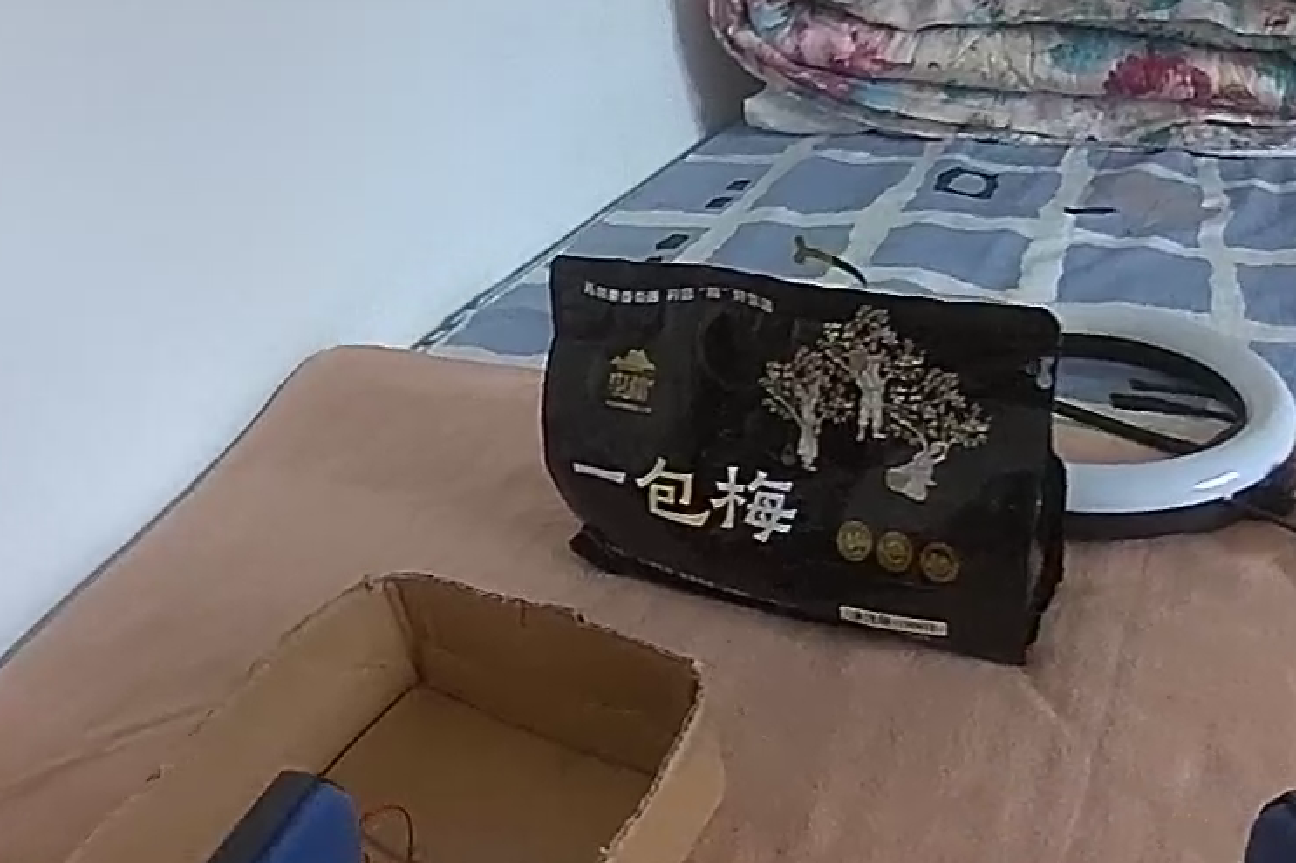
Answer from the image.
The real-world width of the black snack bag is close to 14.3 centimeters.
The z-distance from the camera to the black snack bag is 44.3 centimeters.
